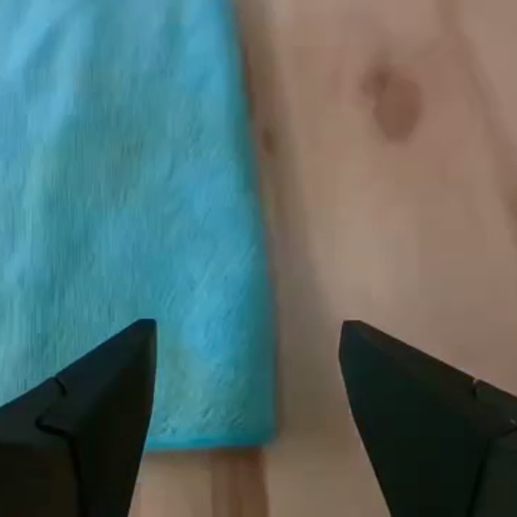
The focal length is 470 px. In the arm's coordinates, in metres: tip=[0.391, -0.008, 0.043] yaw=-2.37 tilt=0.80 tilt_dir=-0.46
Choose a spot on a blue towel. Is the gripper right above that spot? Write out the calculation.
Blue towel: at (69, 223)
Spot straight below the gripper: (298, 379)
Offset right in the image ≈ -0.084 m
Offset up in the image ≈ 0.062 m
Image right, in the arm's axes = (cos(yaw), sin(yaw)) = (cos(-2.37), sin(-2.37)) = (-0.717, -0.697)
Image up, in the arm's axes = (-sin(yaw), cos(yaw)) = (0.697, -0.717)
Move = offset right × image right + offset up × image up = -0.084 × (-0.717, -0.697) + 0.062 × (0.697, -0.717) = (0.103, 0.014) m
New position = tip + move = (0.391, -0.008) + (0.103, 0.014) = (0.494, 0.006) m
Distance to move = √(0.103² + 0.014²) = 0.104 m
Lined up (within 0.02 m)? 0.104 ≥ 0.02, so no
